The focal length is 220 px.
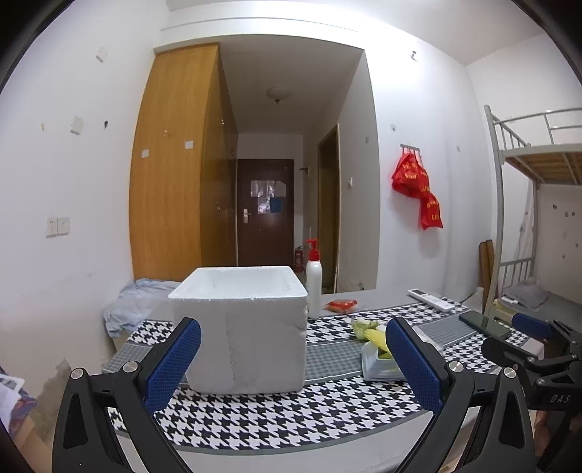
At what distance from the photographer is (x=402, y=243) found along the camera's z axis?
5.157 feet

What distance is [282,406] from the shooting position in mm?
263

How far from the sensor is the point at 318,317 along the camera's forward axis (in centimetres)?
55.6

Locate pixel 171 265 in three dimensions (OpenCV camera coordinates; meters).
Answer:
(-0.869, 0.089, 1.444)

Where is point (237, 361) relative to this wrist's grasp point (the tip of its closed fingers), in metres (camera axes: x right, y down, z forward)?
(-0.073, 0.110, 0.138)

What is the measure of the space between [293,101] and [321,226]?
1.78 m

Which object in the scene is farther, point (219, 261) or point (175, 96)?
point (219, 261)

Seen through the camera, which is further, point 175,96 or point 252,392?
point 175,96

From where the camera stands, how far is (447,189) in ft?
5.16

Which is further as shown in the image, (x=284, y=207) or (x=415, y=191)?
(x=284, y=207)

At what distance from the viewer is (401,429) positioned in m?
0.20

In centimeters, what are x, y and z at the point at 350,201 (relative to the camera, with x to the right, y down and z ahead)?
(54.1, -48.5, 200.7)

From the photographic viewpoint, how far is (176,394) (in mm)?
261

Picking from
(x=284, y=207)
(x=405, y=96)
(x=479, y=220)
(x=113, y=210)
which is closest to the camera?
(x=113, y=210)

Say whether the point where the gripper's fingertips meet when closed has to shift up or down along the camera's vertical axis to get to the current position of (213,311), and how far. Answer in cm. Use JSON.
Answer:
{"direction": "down", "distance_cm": 3.5}

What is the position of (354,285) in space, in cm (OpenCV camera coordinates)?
(56.0, 29.3, 198.8)

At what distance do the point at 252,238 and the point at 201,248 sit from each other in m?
2.51

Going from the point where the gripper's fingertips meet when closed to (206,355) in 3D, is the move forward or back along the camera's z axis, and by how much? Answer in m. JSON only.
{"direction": "forward", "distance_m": 0.129}

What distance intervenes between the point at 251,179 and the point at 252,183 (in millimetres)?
71

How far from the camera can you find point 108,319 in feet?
3.04

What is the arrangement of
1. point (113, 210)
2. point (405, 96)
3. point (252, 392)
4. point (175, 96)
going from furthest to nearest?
1. point (405, 96)
2. point (175, 96)
3. point (113, 210)
4. point (252, 392)

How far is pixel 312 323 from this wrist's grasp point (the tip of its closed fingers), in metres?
0.43

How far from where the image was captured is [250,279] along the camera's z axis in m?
0.41

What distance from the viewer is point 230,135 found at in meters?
2.64

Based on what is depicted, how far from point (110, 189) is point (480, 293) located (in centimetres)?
323.8

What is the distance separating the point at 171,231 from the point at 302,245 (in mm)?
2899

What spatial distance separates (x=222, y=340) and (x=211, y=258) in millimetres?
1672
